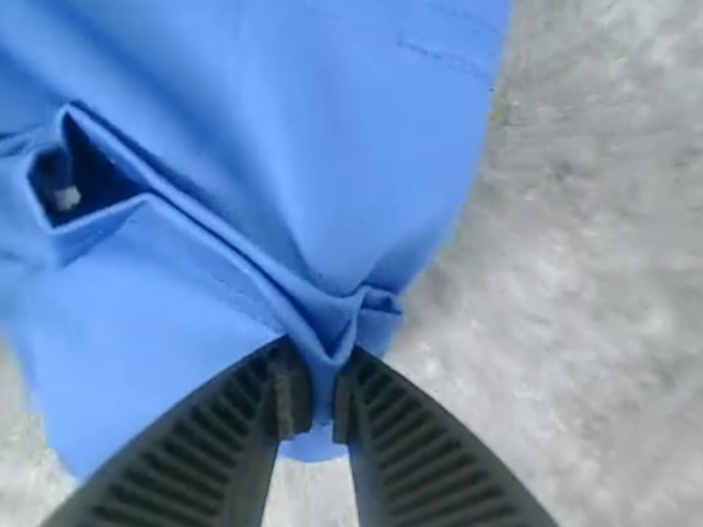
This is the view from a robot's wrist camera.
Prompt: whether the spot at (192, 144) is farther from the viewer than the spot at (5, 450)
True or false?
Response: false

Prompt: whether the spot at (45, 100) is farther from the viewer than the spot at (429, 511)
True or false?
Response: true

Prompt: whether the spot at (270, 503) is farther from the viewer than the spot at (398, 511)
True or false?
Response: true

